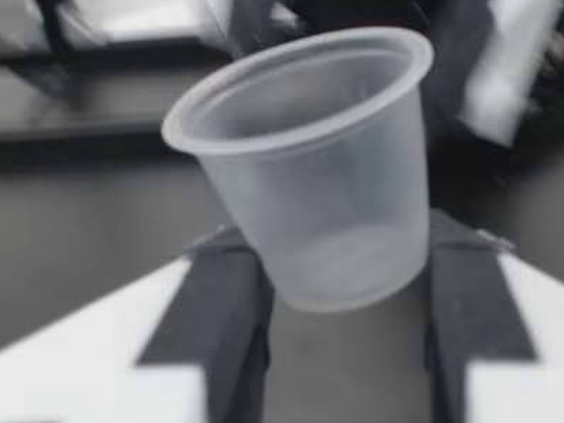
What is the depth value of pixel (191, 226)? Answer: 55 cm.
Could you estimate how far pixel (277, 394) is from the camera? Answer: Around 41 cm.
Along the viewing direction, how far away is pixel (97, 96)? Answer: The depth is 76 cm.
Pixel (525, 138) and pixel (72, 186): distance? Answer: My estimate is 30 cm.
